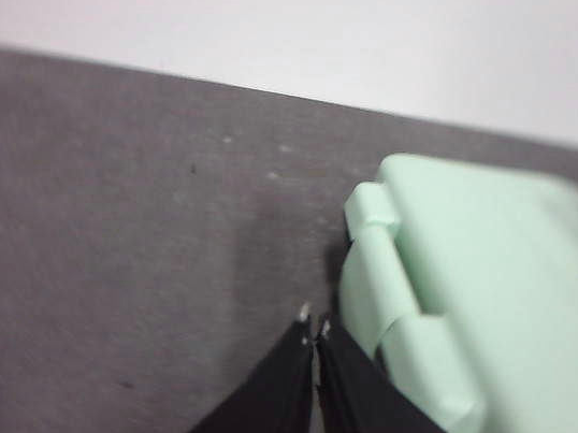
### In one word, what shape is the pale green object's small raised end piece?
Boxy

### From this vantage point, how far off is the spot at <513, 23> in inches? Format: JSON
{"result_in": 26.5}

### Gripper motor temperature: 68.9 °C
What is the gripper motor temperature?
68.9 °C

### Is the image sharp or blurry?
Somewhat blurry

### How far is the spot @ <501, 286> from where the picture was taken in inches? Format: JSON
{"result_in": 9.0}

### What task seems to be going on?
The gripper seems to be approaching a pale green object on a dark surface.

